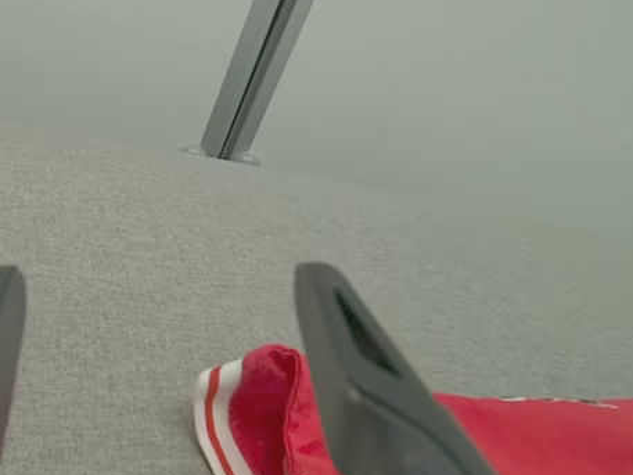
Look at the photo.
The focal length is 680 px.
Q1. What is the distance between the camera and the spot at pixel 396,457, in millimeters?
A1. 78 mm

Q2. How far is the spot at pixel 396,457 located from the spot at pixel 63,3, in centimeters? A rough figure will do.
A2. 64 cm

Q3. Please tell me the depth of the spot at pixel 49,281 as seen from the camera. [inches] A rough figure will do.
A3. 11 in

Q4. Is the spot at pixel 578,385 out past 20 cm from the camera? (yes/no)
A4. yes

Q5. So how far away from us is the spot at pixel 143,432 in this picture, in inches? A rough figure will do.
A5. 10 in

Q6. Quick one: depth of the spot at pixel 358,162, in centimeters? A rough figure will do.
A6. 86 cm

